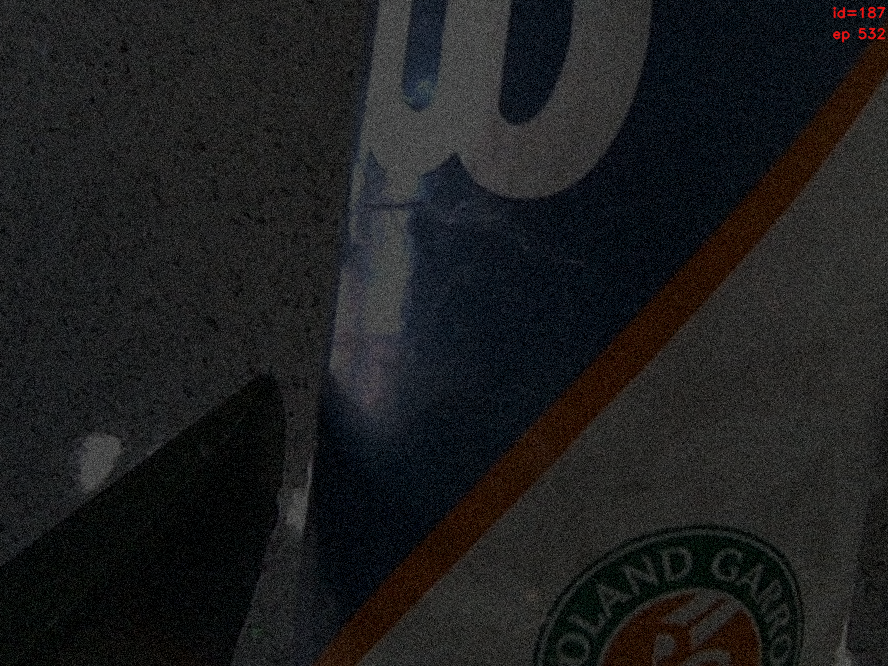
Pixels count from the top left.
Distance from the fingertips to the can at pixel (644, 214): 3.8 cm.
